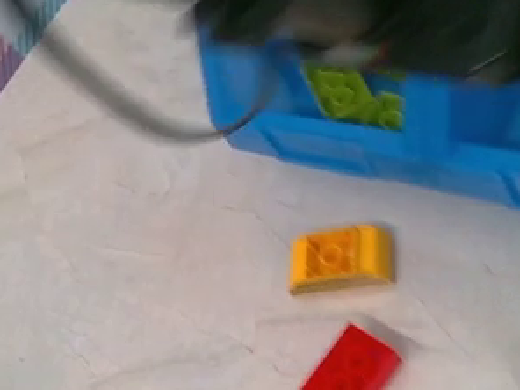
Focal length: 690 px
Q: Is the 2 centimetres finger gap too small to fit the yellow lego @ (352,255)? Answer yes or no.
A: yes
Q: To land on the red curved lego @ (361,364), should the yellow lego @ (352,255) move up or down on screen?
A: down
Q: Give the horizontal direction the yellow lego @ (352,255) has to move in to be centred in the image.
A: left
